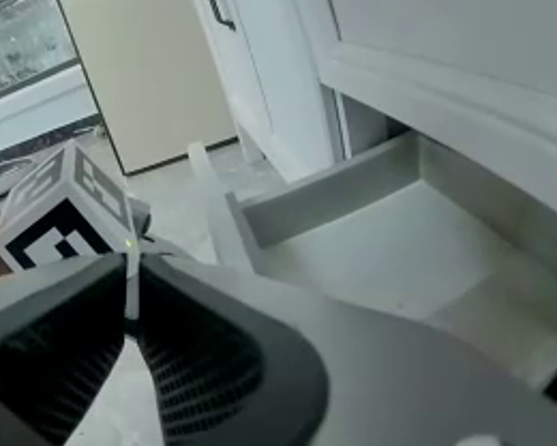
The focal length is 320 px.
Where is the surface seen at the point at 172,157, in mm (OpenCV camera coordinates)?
(-376, -227, 1139)

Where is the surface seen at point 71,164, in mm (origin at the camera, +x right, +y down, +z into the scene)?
(-112, -27, 154)

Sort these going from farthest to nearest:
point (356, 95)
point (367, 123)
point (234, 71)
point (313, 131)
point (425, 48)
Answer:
1. point (234, 71)
2. point (313, 131)
3. point (367, 123)
4. point (356, 95)
5. point (425, 48)

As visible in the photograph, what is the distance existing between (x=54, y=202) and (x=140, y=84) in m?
1.03

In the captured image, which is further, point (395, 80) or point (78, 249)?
point (395, 80)

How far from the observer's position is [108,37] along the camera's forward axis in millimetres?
875

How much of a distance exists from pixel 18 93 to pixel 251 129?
1.56 meters

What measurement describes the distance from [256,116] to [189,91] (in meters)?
0.47

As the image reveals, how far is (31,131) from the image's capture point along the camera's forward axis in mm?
1468

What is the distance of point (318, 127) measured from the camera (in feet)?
1.27

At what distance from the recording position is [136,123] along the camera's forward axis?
1.05 meters

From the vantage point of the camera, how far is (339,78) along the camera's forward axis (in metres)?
0.28

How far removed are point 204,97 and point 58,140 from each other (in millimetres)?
1125

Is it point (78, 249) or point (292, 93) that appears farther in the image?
point (292, 93)

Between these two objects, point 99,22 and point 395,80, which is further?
point 99,22

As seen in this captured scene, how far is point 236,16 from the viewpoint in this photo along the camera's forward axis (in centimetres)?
46.3

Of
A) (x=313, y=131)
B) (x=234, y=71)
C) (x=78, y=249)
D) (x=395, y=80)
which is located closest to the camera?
(x=78, y=249)

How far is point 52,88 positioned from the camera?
1.38 meters

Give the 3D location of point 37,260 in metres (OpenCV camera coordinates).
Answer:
(-0.120, 0.029, 0.145)

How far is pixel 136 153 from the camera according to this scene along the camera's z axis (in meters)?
1.10

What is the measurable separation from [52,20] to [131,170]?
126.6 centimetres

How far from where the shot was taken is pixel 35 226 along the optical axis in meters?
0.14

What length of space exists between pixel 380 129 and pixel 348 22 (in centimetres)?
15.8
